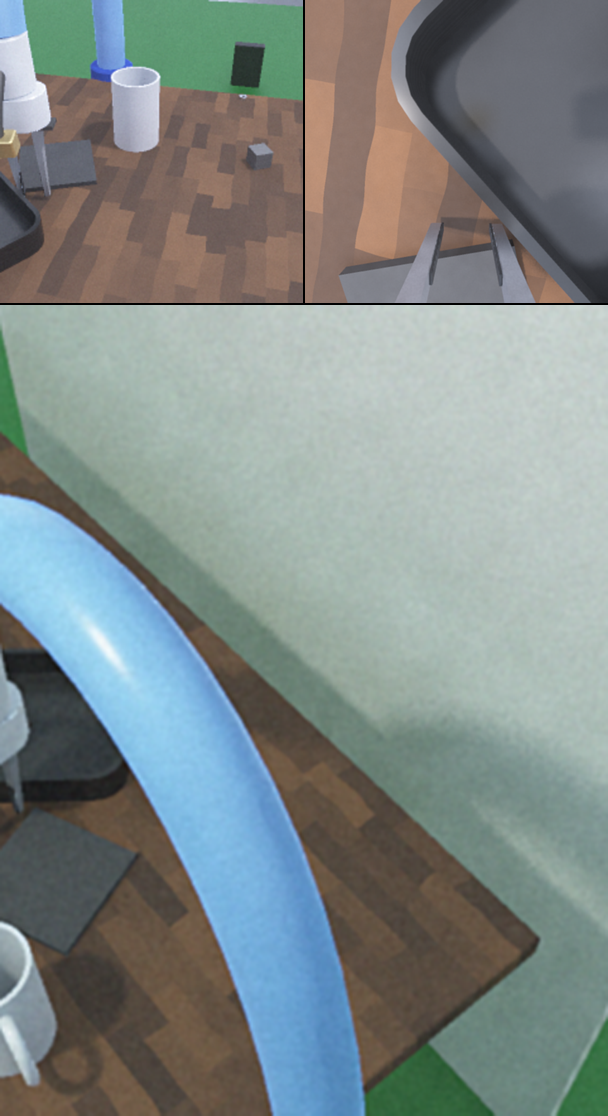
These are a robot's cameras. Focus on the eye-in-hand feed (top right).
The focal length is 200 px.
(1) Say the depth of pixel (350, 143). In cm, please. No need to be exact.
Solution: Around 12cm
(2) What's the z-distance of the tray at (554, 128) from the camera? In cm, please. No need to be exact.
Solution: Around 11cm
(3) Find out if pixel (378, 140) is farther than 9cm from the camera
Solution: Yes
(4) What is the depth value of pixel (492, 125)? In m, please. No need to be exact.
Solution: Around 0.11m
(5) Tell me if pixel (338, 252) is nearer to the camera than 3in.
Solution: No
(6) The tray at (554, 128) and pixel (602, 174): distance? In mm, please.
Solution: Around 38mm
